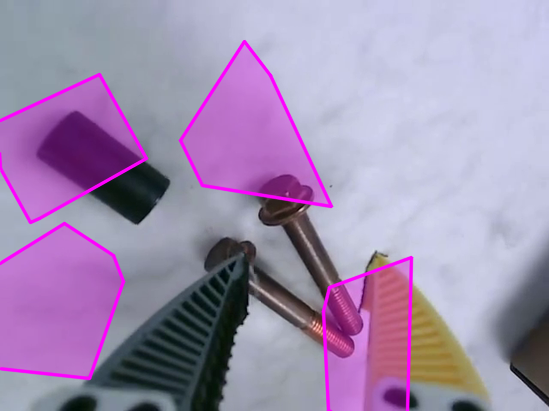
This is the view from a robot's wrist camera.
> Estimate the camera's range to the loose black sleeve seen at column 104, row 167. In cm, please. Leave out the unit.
10.7
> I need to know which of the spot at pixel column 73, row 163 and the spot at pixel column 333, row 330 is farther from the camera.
spot at pixel column 333, row 330
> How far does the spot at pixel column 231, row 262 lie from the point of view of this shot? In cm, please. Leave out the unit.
11.6
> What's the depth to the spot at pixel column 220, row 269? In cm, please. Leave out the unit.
11.3
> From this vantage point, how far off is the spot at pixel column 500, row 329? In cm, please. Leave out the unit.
17.1
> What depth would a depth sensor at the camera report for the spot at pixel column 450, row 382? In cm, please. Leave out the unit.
7.6
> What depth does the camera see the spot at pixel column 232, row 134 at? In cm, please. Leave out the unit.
12.4
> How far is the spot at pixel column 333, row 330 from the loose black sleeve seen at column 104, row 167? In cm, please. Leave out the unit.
9.9
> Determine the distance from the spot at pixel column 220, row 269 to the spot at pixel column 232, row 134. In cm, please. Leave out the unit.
4.3
